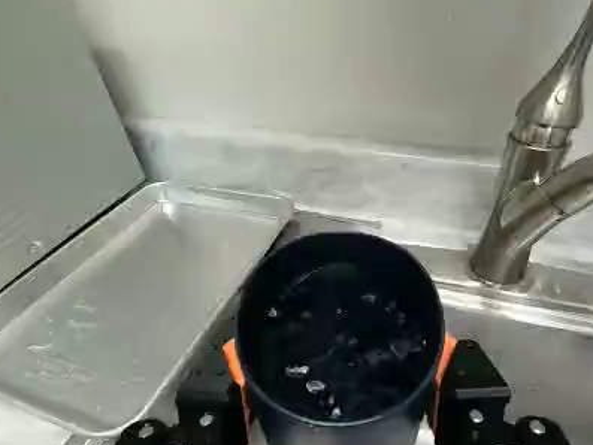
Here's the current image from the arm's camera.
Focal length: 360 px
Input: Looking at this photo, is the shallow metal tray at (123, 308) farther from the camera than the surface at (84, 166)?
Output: no
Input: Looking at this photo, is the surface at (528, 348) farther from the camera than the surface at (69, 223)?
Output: no
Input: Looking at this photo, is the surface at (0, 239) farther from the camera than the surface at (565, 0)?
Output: yes
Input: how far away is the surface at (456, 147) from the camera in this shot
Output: 16.1in
